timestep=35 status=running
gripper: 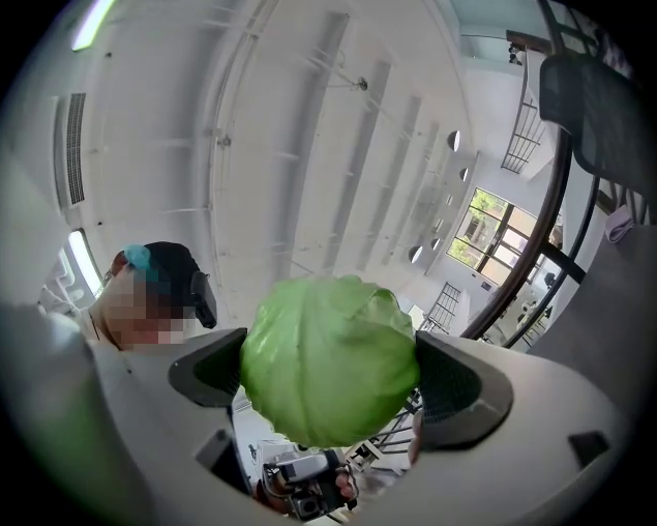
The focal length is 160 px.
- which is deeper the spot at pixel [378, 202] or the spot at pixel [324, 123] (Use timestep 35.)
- The spot at pixel [378, 202]
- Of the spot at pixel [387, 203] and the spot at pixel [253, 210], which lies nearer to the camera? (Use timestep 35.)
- The spot at pixel [253, 210]
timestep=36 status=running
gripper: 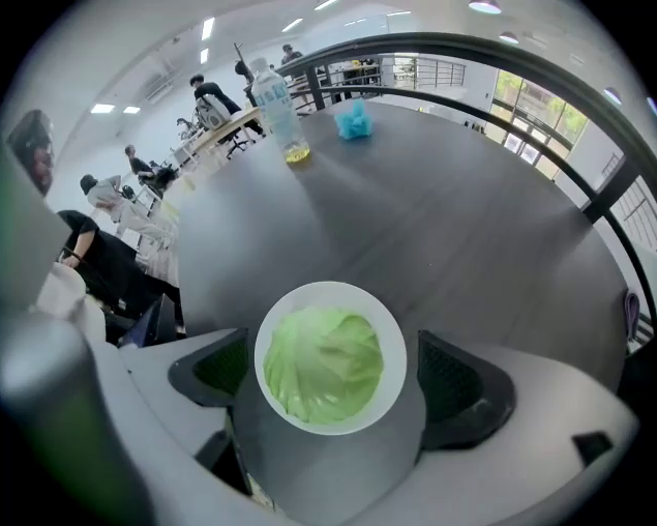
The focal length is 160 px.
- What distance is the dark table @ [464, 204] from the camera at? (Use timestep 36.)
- Approx. 0.17m
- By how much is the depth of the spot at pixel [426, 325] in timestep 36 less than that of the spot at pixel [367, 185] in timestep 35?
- 3.20m
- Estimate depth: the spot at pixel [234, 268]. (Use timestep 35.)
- Approx. 2.12m
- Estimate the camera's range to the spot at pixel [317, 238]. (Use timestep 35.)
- Approx. 3.30m
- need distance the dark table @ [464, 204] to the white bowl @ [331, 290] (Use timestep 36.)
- Approx. 0.22m
